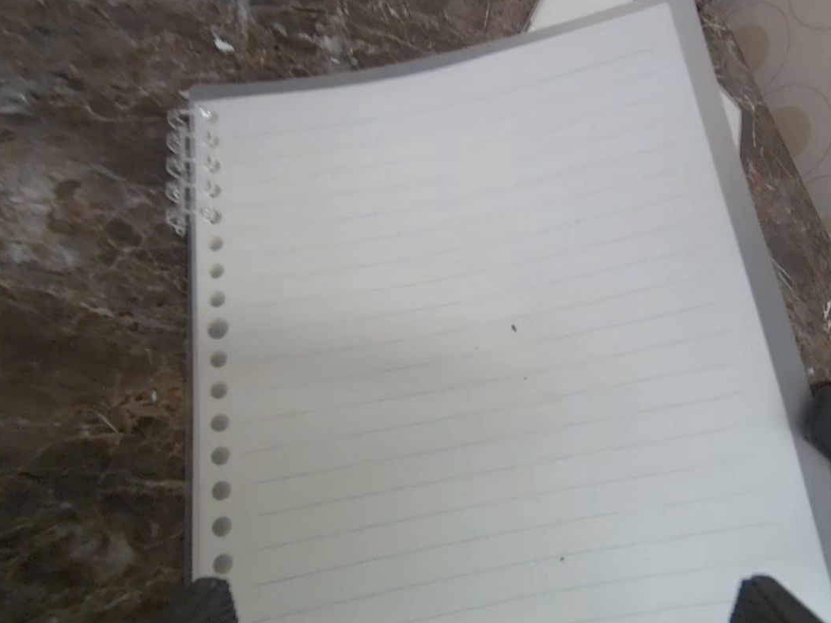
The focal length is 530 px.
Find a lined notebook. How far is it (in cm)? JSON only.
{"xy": [498, 467], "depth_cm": 17.7}
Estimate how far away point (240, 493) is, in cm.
16.5
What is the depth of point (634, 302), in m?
0.18
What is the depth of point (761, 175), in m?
0.48
